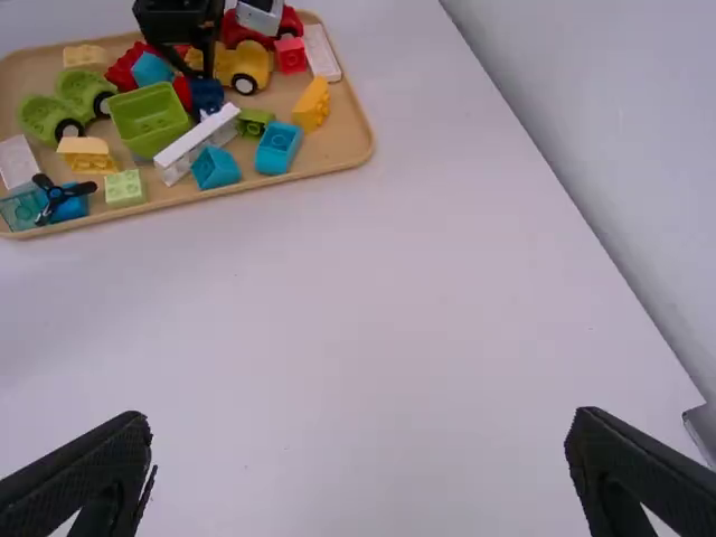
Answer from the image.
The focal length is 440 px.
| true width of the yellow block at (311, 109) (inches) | 1.3 |
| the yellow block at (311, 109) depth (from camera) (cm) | 45.1 |
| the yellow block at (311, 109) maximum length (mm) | 52 |
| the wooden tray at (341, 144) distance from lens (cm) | 47.1 |
